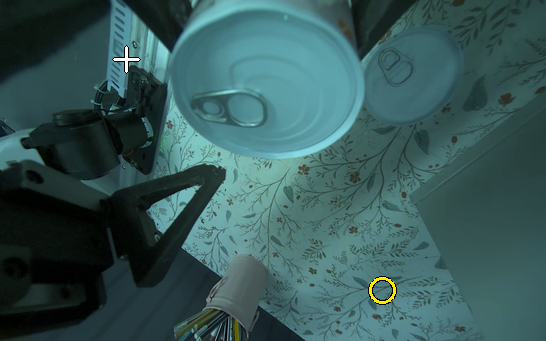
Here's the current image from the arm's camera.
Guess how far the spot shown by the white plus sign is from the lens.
32.5 centimeters
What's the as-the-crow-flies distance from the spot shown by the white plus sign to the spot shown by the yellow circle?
59.0 centimeters
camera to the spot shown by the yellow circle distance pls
35.0 centimeters
